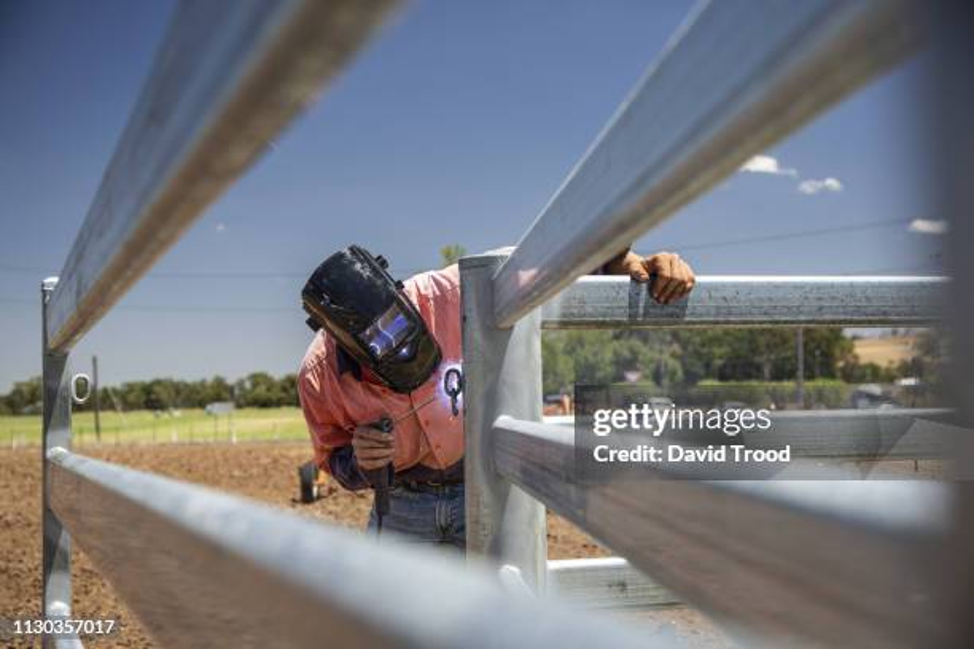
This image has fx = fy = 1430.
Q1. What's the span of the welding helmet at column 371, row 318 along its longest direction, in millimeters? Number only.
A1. 336

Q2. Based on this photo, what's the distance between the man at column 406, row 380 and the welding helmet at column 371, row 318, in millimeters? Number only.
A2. 227

